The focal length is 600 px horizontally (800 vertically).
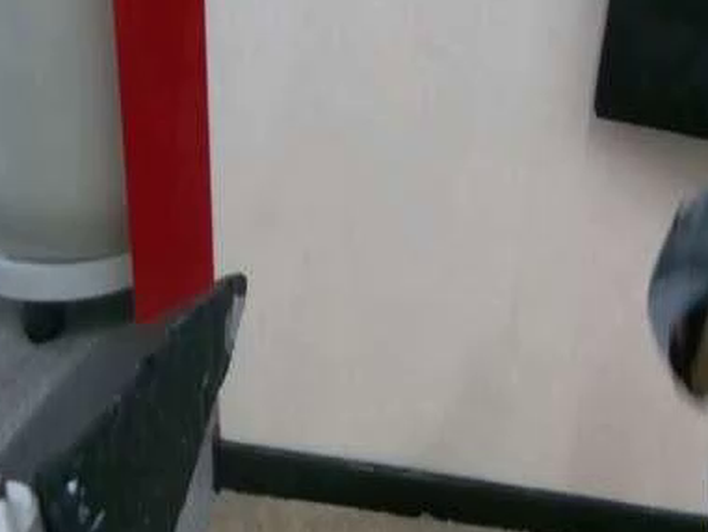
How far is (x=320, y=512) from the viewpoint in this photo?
0.76m

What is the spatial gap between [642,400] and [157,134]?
25.51 inches

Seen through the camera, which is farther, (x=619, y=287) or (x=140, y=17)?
(x=140, y=17)

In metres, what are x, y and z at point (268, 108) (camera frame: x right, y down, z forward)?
(-0.085, -0.121, 0.641)

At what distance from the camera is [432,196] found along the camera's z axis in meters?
0.64

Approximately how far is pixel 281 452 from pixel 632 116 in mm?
503

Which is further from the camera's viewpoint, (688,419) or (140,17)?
(140,17)

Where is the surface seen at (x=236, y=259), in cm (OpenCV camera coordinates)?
(-12.8, -0.5, 69.7)

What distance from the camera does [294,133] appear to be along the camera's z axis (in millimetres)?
644

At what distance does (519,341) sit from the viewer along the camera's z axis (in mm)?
670

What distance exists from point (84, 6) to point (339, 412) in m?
0.53

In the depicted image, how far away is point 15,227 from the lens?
953 millimetres

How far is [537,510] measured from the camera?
2.387 feet

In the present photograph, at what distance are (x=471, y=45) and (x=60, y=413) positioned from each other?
0.55 metres

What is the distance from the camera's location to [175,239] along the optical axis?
0.85 m

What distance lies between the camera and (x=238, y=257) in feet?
2.28

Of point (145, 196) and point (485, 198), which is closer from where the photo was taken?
point (485, 198)

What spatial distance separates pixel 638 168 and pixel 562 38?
5.05 inches

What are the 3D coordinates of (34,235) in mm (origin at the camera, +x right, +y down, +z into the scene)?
(-468, -33, 955)

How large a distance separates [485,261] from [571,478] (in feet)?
0.81

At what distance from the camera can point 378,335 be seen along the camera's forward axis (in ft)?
2.29
